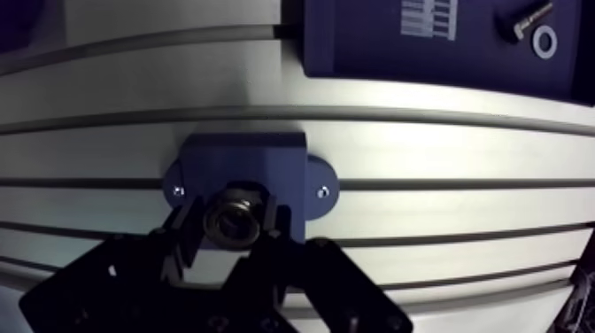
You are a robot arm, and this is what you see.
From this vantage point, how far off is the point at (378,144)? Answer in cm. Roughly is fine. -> 22 centimeters, roughly.
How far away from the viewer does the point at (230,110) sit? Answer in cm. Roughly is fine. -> Estimated at 21 centimeters.
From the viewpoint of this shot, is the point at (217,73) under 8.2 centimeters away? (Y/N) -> N
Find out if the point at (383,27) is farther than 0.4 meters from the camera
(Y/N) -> N
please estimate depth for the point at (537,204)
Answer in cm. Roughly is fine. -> Close to 24 centimeters.
